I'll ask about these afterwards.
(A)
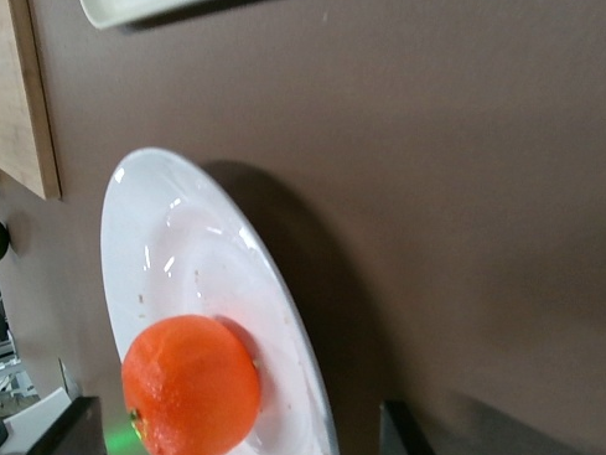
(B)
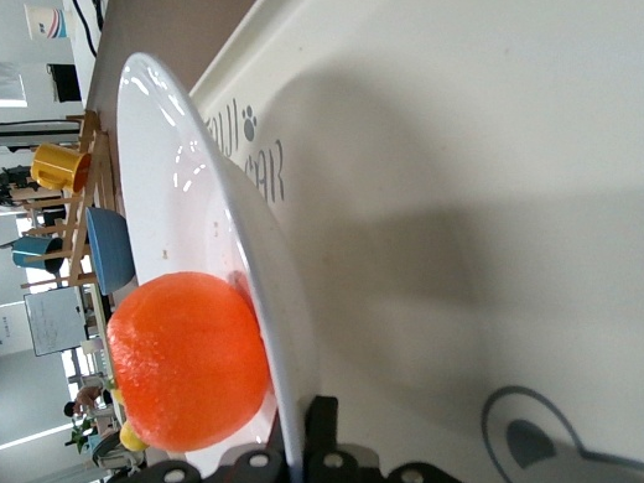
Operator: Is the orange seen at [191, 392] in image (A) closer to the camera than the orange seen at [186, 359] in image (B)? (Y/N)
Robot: N.
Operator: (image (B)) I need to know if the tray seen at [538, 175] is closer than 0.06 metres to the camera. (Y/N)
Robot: N.
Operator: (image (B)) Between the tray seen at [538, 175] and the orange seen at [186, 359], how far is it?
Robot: About 0.131 metres.
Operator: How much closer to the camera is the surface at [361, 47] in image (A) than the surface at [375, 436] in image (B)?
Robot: 0.038 metres.
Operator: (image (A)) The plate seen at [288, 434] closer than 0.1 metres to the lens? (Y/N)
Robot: N.
